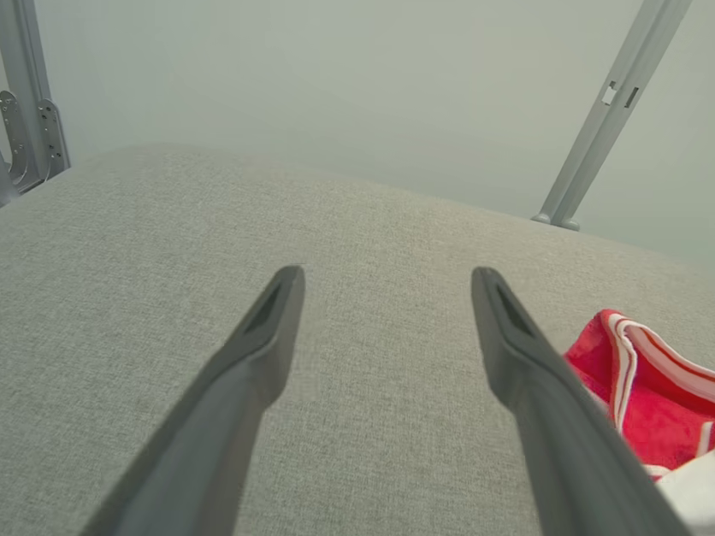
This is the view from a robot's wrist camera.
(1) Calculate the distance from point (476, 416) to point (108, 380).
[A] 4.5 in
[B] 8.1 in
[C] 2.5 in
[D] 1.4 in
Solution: [B] 8.1 in
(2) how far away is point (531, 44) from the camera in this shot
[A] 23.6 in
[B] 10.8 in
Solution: [A] 23.6 in
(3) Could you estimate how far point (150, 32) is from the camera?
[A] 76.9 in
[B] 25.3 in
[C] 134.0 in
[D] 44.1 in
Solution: [B] 25.3 in
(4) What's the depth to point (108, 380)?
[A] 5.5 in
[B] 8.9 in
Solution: [B] 8.9 in
